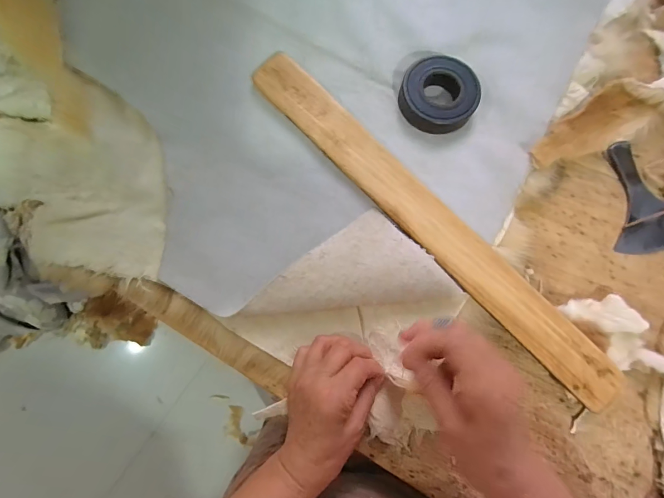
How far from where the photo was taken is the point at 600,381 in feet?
1.062

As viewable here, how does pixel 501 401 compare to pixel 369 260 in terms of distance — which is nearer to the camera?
pixel 501 401

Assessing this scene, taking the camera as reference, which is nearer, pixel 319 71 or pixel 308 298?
pixel 308 298

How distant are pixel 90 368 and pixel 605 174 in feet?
5.018

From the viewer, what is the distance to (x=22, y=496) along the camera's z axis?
1171mm

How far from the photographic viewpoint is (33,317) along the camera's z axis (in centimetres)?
105.7

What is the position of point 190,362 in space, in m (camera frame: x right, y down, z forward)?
(-0.489, 0.394, 1.142)

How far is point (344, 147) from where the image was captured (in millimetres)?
361

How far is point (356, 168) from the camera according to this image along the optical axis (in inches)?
14.10

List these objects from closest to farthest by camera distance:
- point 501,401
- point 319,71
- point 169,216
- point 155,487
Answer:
point 501,401 → point 169,216 → point 319,71 → point 155,487

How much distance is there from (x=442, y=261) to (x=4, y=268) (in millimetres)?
1189

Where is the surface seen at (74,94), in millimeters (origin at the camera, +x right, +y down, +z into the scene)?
(-279, -168, 359)

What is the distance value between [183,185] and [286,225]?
120mm

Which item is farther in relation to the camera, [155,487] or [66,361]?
[66,361]

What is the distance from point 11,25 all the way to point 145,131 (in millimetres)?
177

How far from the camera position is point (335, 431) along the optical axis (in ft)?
0.883

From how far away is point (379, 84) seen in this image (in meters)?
0.392

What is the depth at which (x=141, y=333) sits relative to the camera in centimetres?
121.9

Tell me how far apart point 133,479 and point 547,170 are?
143.0 cm

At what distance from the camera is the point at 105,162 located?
1.188 feet

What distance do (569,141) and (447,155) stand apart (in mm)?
134

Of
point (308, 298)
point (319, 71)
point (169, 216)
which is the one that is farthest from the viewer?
point (319, 71)

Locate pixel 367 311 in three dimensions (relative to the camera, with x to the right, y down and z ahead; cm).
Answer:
(3.7, 6.5, 34.7)
